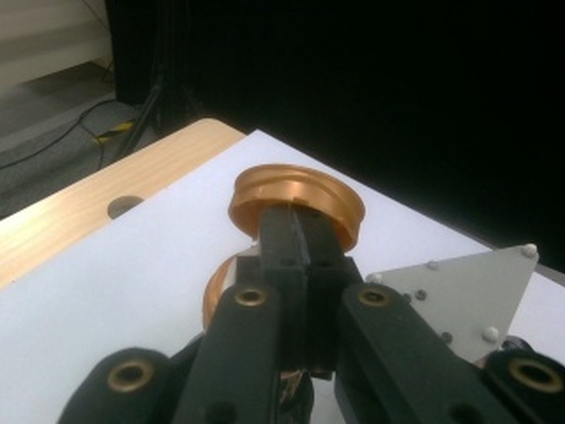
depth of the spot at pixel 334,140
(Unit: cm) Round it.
106
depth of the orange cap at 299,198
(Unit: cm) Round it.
15
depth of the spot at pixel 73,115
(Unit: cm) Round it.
164
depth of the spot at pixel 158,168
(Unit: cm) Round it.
53
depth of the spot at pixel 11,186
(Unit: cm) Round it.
128
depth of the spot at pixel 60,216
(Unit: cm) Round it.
44
